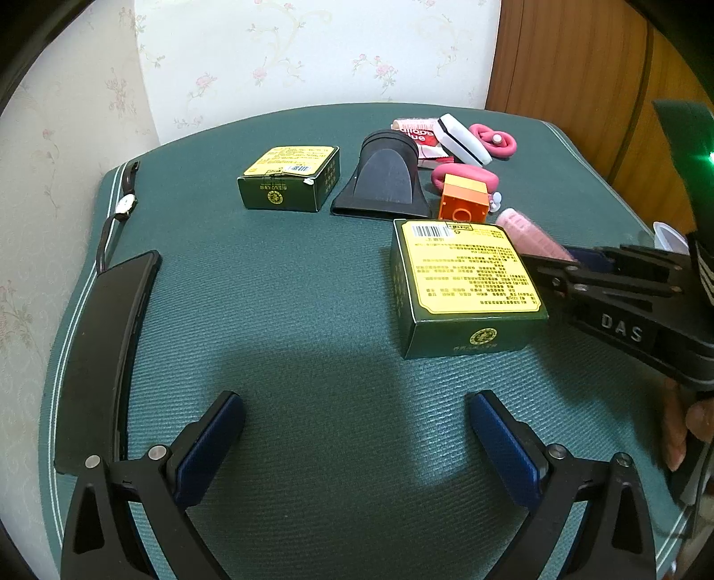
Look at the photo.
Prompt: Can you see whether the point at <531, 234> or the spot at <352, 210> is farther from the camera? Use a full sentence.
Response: Between the point at <531, 234> and the spot at <352, 210>, the more distant from the lens is the spot at <352, 210>.

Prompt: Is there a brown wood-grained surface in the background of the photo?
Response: Yes, a brown wood-grained surface is visible in the background.

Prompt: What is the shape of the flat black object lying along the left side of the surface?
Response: It is a long, narrow rectangle.

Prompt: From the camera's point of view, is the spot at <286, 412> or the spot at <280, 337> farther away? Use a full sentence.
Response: Of the pair the spot at <280, 337> and the spot at <286, 412>, the one farther out is the spot at <280, 337>.

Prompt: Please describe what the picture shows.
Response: The picture shows a dark green surface holding two green boxes with yellow labels, a black nozzle-like object, a long black object and several small colourful items, with black gripper parts at the edges and a patterned wall behind.

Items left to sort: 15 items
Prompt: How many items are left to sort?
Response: There are 15 items left to sort.

